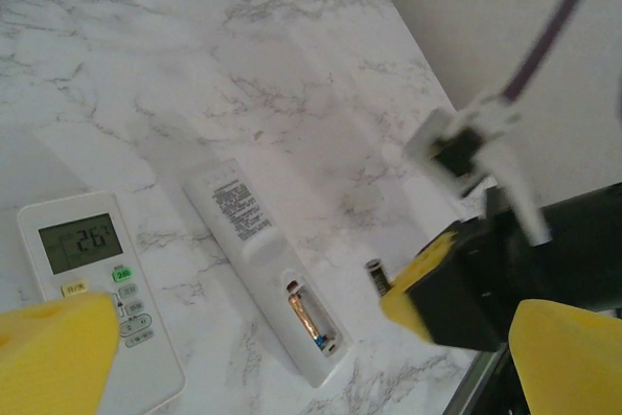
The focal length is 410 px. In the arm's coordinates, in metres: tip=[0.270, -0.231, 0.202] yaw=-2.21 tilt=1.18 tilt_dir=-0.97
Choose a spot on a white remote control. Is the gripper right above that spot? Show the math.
White remote control: at (274, 275)
Where the gripper would land: (102, 383)
Offset right in the image ≈ 0.095 m
Offset up in the image ≈ 0.079 m
Image right, in the arm's axes = (cos(yaw), sin(yaw)) = (cos(-2.21), sin(-2.21)) = (-0.597, -0.803)
Image up, in the arm's axes = (-sin(yaw), cos(yaw)) = (0.803, -0.597)
Move = offset right × image right + offset up × image up = 0.095 × (-0.597, -0.803) + 0.079 × (0.803, -0.597) = (0.007, -0.123) m
Target = tip + move = (0.270, -0.231) + (0.007, -0.123) = (0.277, -0.354) m
Distance to move = √(0.007² + (-0.123)²) = 0.123 m
Lined up (within 0.02 m)? 0.123 ≥ 0.02, so no
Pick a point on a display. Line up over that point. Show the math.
Display: at (76, 244)
Where the gripper would land: (102, 383)
Offset right in the image ≈ -0.037 m
Offset up in the image ≈ 0.068 m
Image right, in the arm's axes = (cos(yaw), sin(yaw)) = (cos(-2.21), sin(-2.21)) = (-0.597, -0.803)
Image up, in the arm's axes = (-sin(yaw), cos(yaw)) = (0.803, -0.597)
Move = offset right × image right + offset up × image up = -0.037 × (-0.597, -0.803) + 0.068 × (0.803, -0.597) = (0.077, -0.011) m
Target = tip + move = (0.270, -0.231) + (0.077, -0.011) = (0.347, -0.242) m
Distance to move = √(0.077² + (-0.011)²) = 0.078 m
Lined up already (within 0.02 m)? 0.078 ≥ 0.02, so no
